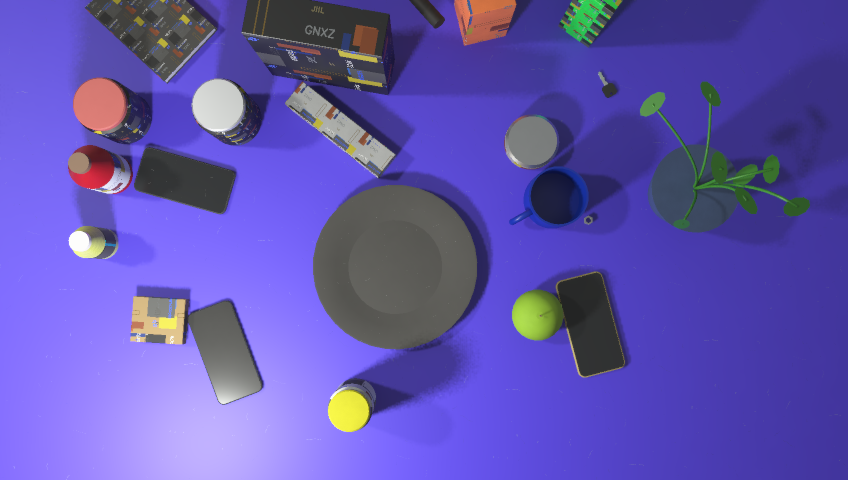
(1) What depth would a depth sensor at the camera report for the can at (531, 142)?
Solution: Approx. 1.65 m.
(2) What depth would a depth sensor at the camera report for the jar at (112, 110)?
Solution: Approx. 1.54 m.
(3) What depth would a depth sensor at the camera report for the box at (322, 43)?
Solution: Approx. 1.39 m.
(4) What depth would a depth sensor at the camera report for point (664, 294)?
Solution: Approx. 1.68 m.
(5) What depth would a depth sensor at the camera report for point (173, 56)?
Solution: Approx. 1.66 m.
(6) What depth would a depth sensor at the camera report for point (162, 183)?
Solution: Approx. 1.67 m.
